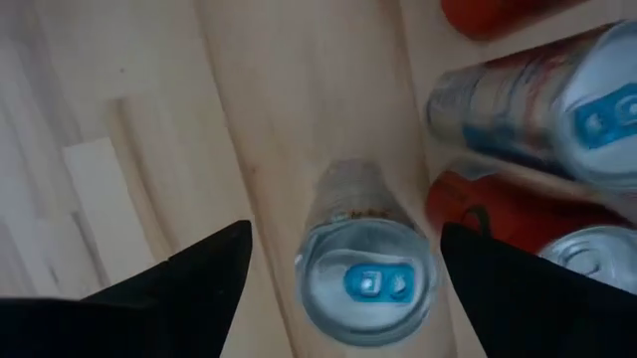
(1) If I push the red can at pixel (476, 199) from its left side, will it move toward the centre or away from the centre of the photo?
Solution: Away from the centre.
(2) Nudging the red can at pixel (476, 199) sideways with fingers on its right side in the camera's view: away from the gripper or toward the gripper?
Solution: Toward the gripper.
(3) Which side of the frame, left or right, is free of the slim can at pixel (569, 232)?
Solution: Left.
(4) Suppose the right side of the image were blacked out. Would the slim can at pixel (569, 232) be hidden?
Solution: Yes.
